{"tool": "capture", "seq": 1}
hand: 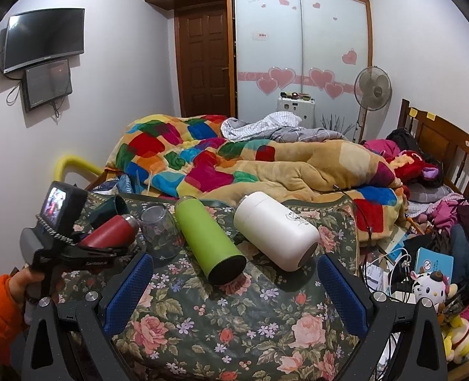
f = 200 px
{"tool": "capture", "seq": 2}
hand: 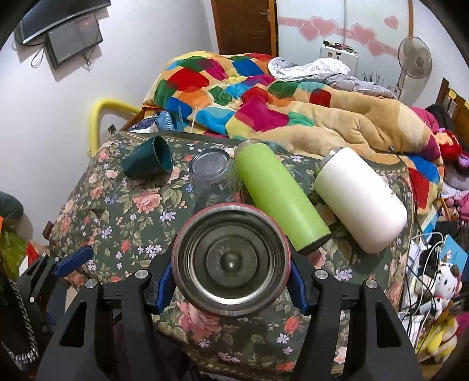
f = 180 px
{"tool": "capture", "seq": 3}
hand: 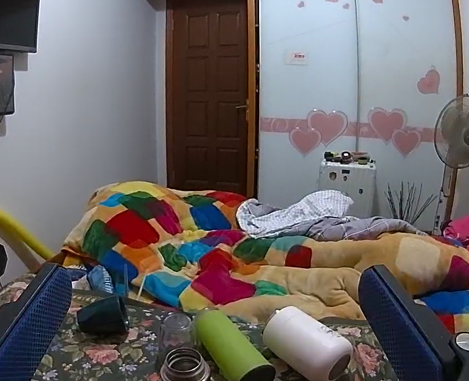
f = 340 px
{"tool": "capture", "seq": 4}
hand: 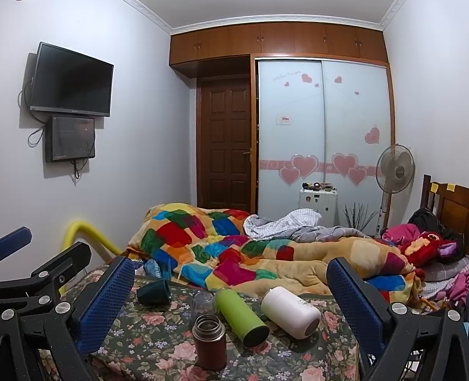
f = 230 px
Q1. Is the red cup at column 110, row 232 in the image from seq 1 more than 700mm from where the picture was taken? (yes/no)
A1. no

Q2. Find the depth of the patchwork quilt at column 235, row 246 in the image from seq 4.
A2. around 1074mm

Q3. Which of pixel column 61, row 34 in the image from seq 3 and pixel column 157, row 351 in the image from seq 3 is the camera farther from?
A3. pixel column 61, row 34 in the image from seq 3

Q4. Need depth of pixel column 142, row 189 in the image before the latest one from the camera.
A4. around 1324mm

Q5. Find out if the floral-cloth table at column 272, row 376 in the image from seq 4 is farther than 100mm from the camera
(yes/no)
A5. yes

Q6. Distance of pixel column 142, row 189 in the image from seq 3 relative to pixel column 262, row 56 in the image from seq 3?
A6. around 1477mm

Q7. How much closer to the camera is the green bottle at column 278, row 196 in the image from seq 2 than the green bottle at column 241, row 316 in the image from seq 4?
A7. 248mm

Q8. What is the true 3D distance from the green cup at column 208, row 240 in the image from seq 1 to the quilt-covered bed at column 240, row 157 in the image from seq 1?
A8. around 581mm

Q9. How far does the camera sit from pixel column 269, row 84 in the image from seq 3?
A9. around 2342mm

